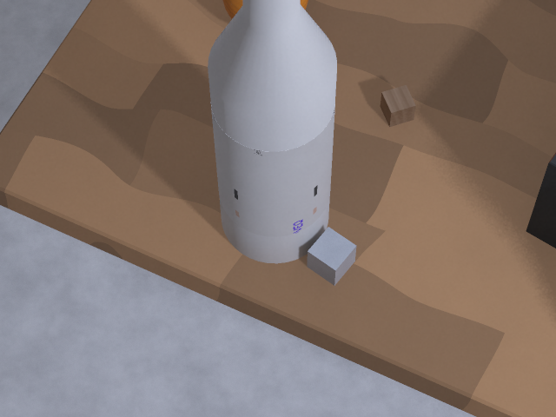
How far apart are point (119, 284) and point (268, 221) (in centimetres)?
102.9

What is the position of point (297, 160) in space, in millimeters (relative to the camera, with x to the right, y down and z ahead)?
(12, -29, 828)

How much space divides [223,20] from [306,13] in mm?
286

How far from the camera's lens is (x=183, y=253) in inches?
37.37

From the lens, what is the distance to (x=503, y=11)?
3.436 feet

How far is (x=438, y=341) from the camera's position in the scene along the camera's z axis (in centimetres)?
91.6

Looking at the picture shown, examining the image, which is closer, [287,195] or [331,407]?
[287,195]

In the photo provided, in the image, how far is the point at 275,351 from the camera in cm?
184.3

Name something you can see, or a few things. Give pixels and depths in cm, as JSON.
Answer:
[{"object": "cube", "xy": [331, 255], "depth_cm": 92.1}]

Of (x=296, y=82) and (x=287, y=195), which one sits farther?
(x=287, y=195)

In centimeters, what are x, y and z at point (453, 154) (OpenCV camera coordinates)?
(12.7, -3.9, 98.7)

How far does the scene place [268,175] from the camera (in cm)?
83.9

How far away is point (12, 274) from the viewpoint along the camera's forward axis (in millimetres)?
1901

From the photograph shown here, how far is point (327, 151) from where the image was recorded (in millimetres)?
852

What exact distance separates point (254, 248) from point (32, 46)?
1.24m

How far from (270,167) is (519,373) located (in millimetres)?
225

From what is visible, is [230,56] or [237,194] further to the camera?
[237,194]

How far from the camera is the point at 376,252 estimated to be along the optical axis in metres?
0.95
